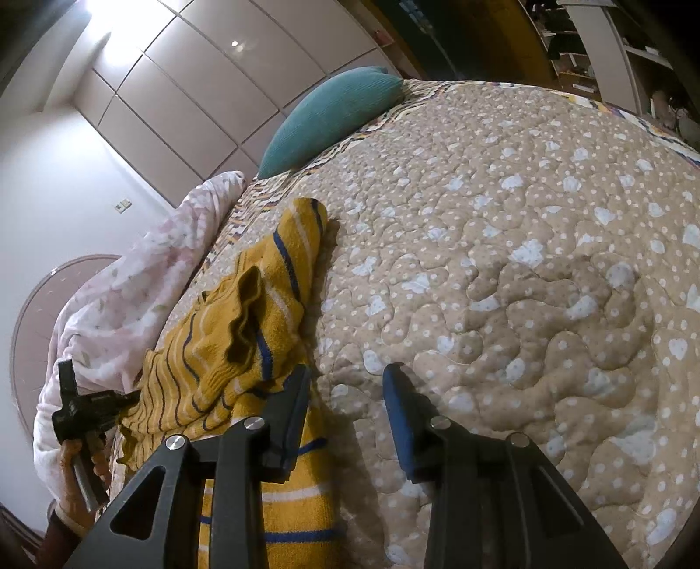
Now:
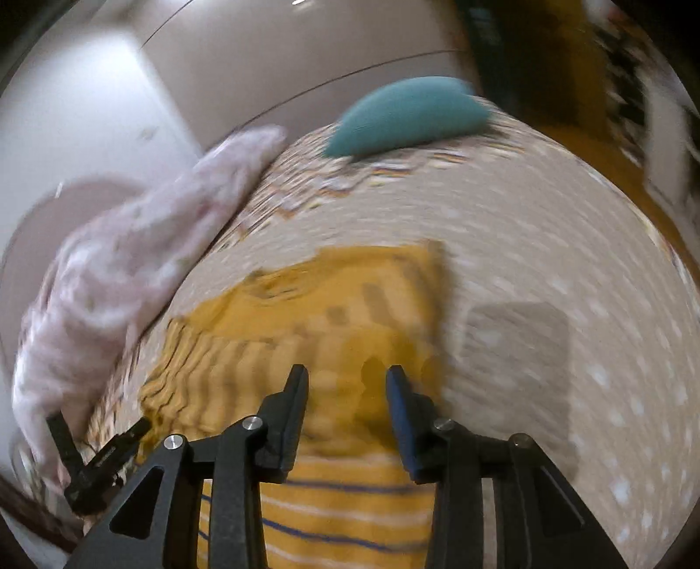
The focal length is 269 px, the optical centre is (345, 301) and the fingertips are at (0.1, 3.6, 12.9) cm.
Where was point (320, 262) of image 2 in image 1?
[240, 263]
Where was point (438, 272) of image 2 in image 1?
[316, 228]
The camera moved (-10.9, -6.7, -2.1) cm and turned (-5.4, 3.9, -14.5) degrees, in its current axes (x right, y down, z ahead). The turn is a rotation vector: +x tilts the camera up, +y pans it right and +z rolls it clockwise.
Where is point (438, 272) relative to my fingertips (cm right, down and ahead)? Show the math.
Match in image 1: (316, 228)
Lens distortion: small
Without the rotation = (316, 228) rotated by (5.4, -3.9, 14.5) degrees = (320, 192)
Shift in x = 320 - 438 = -118 px
Pixels from centre = 320 - 345 = -25 px
Depth = (focal length * move right - pixels from centre * move ahead) / shift = (269 * (-10.9) - (-25) * (-2.1)) / (-118) = (-2932.1 - 52.5) / (-118) = -2984.6 / (-118) = 25.3 cm
Right of the camera ~ 9.2 cm
Down from the camera ~ -2.8 cm
Offset = (right, down, depth) - fingertips = (9.2, -2.8, 25.3) - (0.1, 3.6, 12.9) = (9.1, -6.4, 12.4) cm
If I closed now, would that point be between the fingertips? no
